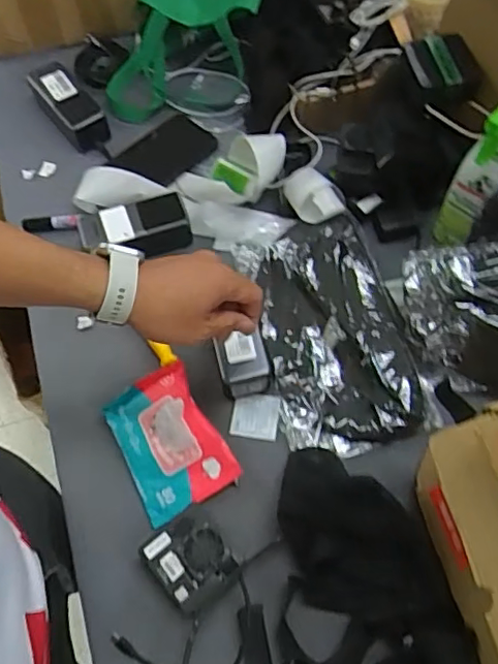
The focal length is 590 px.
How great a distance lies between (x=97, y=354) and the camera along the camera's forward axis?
0.690 metres

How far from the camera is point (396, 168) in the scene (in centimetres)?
69.2

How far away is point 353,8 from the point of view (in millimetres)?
820

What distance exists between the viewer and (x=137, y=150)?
2.672ft

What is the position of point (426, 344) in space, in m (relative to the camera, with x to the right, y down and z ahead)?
(0.197, 0.014, 0.645)

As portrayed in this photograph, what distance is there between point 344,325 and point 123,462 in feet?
0.940

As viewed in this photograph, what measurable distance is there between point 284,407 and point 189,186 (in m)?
0.324

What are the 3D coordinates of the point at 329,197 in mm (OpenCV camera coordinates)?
(97, -163, 703)

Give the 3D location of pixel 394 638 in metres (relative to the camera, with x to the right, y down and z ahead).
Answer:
(0.129, 0.271, 0.520)

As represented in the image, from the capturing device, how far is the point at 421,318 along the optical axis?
0.641 m

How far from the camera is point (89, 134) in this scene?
0.797 meters

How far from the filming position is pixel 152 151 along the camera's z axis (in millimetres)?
807

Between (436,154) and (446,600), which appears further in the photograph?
(436,154)

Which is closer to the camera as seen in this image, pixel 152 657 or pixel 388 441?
pixel 152 657

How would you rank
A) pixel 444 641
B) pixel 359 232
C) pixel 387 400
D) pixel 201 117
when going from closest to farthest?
pixel 444 641
pixel 387 400
pixel 359 232
pixel 201 117

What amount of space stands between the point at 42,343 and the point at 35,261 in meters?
0.283

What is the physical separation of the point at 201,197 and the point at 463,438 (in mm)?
452

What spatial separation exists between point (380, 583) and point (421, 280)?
0.315 meters

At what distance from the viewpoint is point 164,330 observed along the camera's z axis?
47.3cm

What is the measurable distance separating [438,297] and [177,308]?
1.027ft

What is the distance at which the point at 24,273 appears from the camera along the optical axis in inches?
16.60

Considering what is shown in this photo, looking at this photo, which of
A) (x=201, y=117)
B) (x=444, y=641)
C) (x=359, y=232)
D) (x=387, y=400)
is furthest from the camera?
(x=201, y=117)
